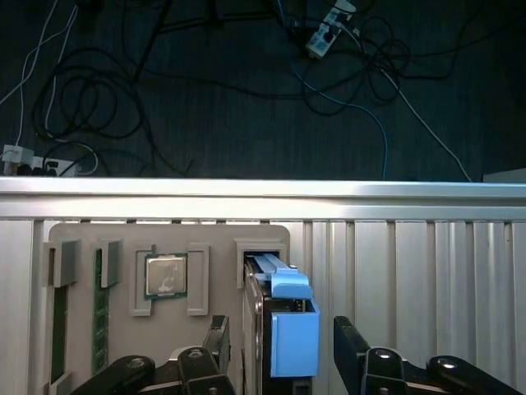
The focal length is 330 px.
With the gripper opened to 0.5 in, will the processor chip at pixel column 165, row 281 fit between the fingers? no
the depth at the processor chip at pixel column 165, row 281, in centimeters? 27.1
